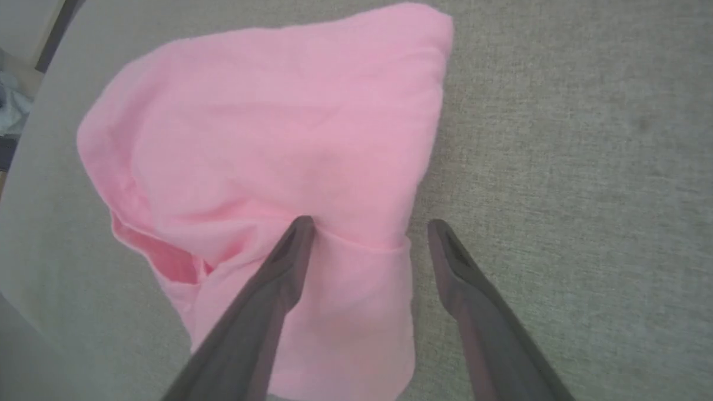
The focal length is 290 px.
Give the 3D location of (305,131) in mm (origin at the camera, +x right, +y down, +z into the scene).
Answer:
(-18, -24, 100)

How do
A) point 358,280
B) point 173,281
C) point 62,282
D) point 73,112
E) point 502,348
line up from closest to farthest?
point 502,348
point 358,280
point 173,281
point 62,282
point 73,112

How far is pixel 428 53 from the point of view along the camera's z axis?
93 millimetres

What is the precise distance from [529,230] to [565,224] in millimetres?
14

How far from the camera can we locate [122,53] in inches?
11.05

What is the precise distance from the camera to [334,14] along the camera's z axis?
0.614 ft

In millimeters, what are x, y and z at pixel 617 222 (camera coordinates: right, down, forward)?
(103, 9, 110)

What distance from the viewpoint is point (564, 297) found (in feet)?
0.370

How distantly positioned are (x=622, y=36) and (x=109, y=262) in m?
0.357

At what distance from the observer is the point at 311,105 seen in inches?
3.97

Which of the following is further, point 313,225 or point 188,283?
point 188,283

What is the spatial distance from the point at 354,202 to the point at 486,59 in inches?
4.25

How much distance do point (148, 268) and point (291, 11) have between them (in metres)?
0.210

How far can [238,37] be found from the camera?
4.54 inches

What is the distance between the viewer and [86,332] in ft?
0.785

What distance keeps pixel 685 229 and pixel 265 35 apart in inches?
6.90

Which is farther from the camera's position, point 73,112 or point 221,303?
point 73,112

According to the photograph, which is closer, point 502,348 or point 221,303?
point 502,348

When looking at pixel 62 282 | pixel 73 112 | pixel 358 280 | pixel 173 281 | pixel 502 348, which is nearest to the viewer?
pixel 502 348

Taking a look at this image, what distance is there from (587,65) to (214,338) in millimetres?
175

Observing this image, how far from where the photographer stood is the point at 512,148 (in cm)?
13.0

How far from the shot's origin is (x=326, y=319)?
102 millimetres

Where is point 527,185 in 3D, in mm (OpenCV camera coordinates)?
(75, -7, 125)
